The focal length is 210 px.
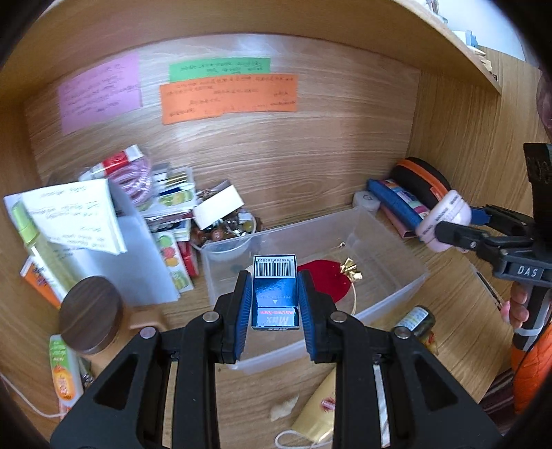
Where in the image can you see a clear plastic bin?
[390,248]

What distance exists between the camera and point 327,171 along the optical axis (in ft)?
1.329

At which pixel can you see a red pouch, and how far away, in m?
(321,277), 0.291 m

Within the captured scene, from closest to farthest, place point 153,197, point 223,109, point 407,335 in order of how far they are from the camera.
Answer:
point 407,335 → point 153,197 → point 223,109

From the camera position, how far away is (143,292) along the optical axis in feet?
0.813

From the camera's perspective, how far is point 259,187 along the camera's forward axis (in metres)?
0.373

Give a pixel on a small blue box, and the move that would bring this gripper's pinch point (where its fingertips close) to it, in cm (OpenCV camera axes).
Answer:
(276, 293), offset (0.0, 0.4, -1.7)

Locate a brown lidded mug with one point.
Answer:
[90,314]

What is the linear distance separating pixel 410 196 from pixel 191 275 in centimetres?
44.0

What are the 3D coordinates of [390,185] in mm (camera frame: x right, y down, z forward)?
(253, -84, 414)

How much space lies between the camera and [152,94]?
0.217 meters

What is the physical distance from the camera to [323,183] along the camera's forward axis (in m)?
0.419

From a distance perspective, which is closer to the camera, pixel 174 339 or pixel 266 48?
pixel 174 339

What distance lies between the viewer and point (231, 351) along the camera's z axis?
6.3 centimetres

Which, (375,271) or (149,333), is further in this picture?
(375,271)

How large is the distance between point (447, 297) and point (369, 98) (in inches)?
15.64

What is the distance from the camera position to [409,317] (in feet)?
0.676

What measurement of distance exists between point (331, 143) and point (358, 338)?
1.218ft

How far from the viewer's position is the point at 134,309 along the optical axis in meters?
0.252

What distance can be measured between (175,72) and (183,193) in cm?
17.3

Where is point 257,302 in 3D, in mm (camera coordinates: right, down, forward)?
(-10, 43, 112)

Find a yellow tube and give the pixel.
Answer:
(321, 411)
